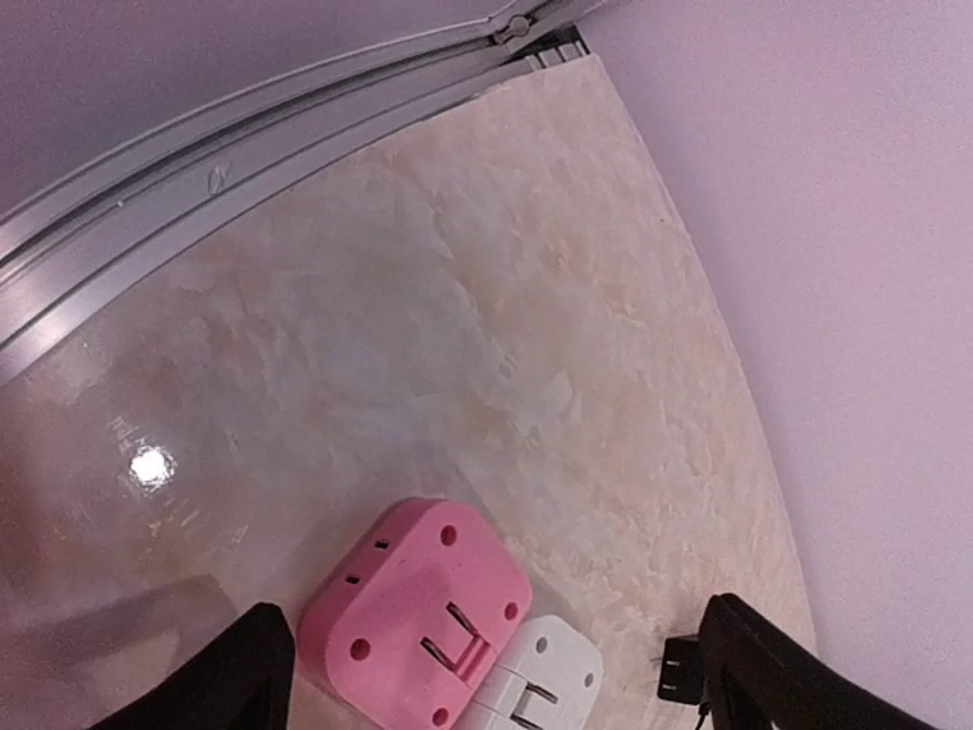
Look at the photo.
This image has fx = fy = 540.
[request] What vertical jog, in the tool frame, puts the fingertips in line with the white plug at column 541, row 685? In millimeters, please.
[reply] Go 79 mm down.
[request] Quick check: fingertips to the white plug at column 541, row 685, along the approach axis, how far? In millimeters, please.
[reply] Roughly 33 mm ahead of the tips.
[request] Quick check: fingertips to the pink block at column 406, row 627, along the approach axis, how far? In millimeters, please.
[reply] Roughly 23 mm ahead of the tips.
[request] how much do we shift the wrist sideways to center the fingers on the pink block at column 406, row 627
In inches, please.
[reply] 1 in to the left, roughly.
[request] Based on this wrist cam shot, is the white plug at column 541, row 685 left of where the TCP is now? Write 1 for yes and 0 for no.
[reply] 0
